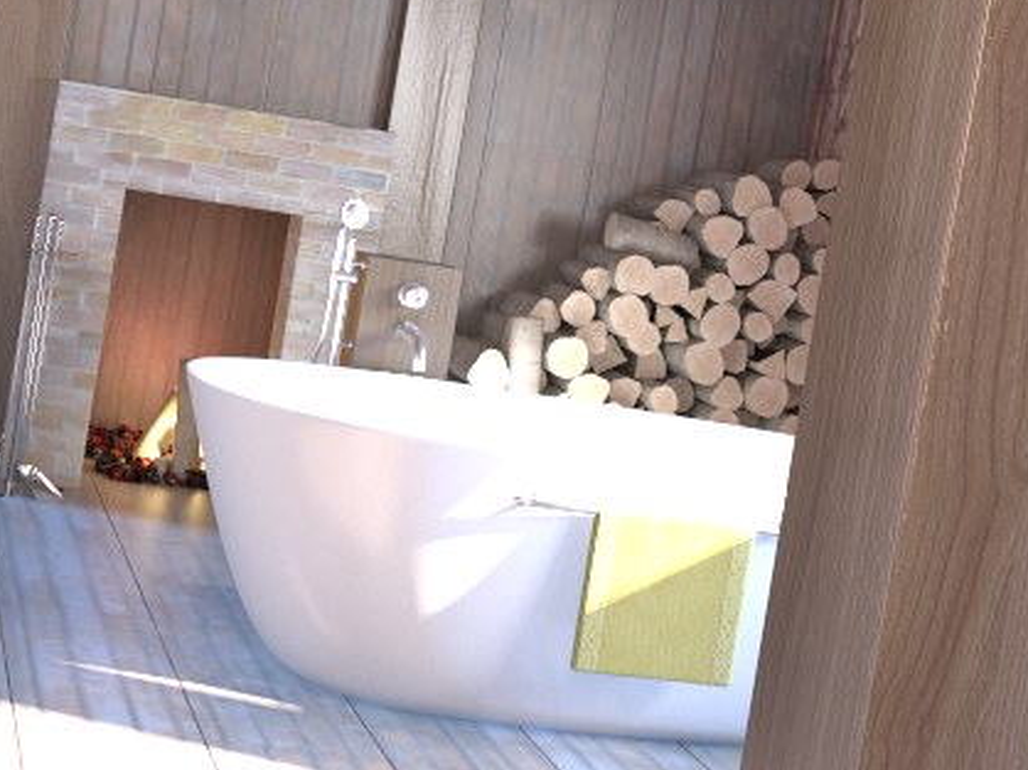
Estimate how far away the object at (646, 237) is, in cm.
716.1
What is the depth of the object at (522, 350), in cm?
704.1
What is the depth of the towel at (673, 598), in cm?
473.9
